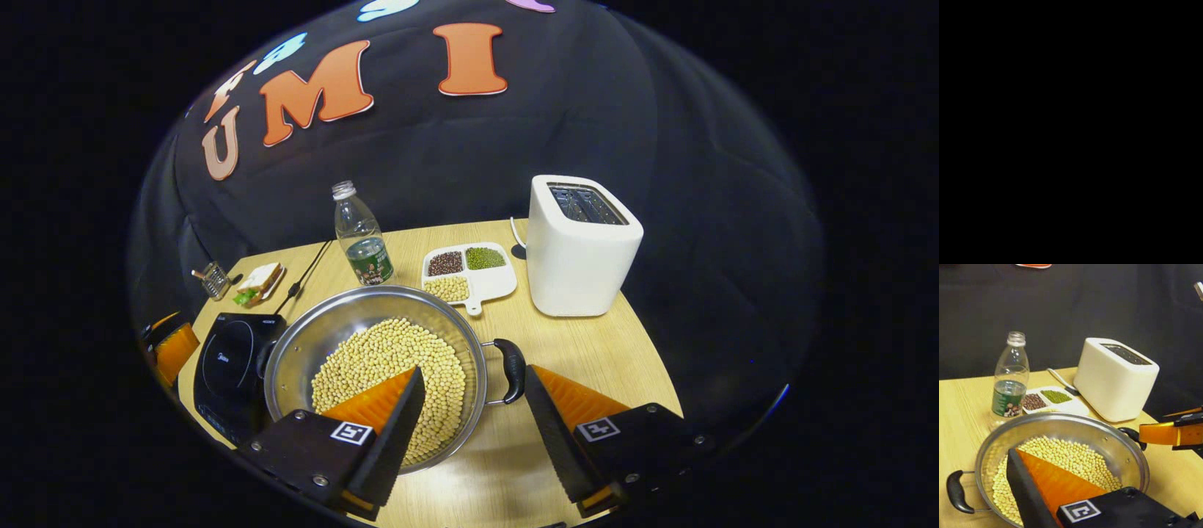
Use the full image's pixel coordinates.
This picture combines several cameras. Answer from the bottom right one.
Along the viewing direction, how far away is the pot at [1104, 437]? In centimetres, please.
42.4 cm.
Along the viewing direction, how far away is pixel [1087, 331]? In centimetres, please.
84.7 cm.
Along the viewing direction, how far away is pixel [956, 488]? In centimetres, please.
24.4 cm.
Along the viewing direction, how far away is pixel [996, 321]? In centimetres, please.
60.9 cm.
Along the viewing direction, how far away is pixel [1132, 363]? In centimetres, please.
52.6 cm.
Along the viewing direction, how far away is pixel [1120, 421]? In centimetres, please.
59.8 cm.
